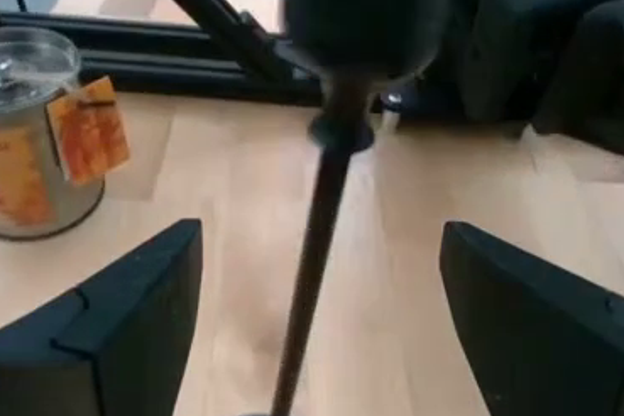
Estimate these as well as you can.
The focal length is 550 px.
<question>left/right distance from the fingertips to the orange paper tag at [85, 117]
Give it in inches. Count right as positive.</question>
<answer>-4.1</answer>
<question>Along the gripper's pointing direction, how far is the fingertip plane from the orange paper tag at [85, 117] (inches)?</question>
<answer>6.4</answer>
<question>How far are the tips of the gripper jaws from the tin can at [2, 70] (inches)?</question>
<answer>8.8</answer>
